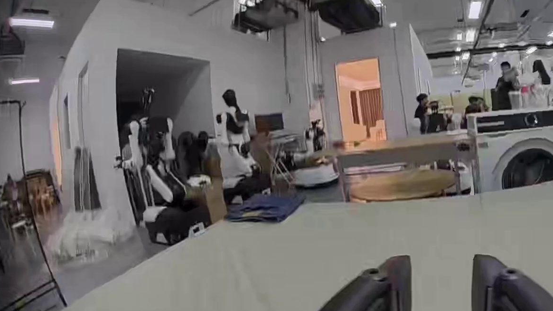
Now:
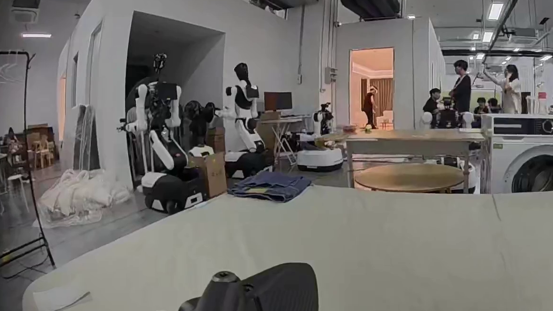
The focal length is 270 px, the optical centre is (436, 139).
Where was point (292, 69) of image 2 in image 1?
[279, 90]
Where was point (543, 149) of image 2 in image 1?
[529, 143]
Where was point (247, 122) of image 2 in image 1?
[240, 147]
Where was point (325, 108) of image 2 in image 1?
[316, 125]
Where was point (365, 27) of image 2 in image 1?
[348, 40]
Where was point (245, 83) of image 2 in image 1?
[234, 109]
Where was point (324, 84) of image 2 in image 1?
[313, 101]
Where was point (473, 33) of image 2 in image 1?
[455, 34]
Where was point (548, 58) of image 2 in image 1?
[534, 50]
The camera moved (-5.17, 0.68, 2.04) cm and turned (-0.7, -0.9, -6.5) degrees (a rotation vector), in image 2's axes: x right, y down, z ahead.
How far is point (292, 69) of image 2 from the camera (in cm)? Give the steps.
In image 1: (279, 90)
Lens distortion: too large to triangulate
Depth by eye ≈ 554.1 cm
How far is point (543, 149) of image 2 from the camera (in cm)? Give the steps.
In image 1: (529, 143)
Lens distortion: too large to triangulate
Depth by eye ≈ 132.7 cm
